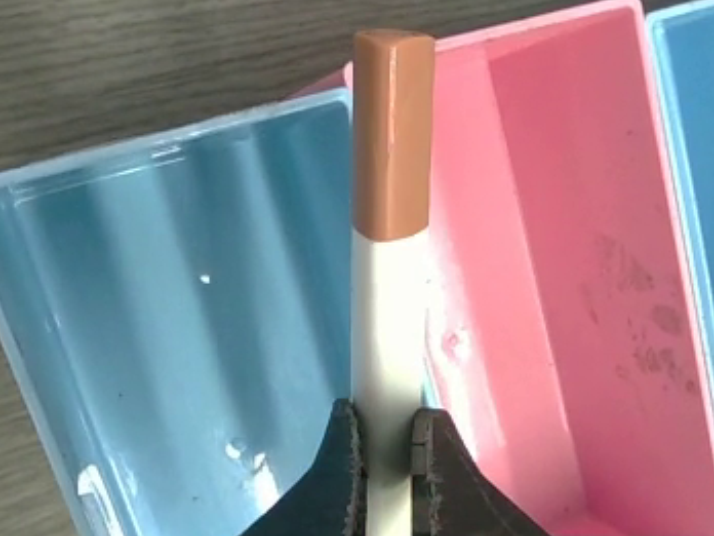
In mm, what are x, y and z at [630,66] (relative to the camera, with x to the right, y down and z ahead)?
(64, -47, 185)

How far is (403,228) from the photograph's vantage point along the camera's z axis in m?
0.13

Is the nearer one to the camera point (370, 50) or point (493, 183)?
point (370, 50)

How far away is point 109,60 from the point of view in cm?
21.3

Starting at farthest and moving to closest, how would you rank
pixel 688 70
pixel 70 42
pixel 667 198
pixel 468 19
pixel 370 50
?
1. pixel 688 70
2. pixel 468 19
3. pixel 70 42
4. pixel 667 198
5. pixel 370 50

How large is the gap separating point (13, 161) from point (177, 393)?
0.07 m

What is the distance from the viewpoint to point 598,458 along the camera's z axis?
254 mm

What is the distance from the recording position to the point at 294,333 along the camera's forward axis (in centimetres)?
22.8

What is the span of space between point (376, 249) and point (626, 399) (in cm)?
12.9

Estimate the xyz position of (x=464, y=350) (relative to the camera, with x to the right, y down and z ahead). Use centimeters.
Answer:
(3.4, 2.6, 25.0)

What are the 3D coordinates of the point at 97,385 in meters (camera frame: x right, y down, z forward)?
(-0.067, 0.031, 0.213)

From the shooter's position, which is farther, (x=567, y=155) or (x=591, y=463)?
(x=591, y=463)

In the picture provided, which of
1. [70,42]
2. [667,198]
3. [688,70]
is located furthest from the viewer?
[688,70]

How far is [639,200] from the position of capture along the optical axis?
0.20 metres

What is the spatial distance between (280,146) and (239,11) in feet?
0.12

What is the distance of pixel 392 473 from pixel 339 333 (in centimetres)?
9.9

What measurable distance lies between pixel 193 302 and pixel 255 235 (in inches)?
0.98

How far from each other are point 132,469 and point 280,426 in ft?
0.14

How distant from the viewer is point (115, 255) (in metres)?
0.21

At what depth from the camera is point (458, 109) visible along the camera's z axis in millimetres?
242

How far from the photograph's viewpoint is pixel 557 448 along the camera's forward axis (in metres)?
0.27

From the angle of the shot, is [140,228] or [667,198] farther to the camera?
[140,228]

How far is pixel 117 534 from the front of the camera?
21.5cm
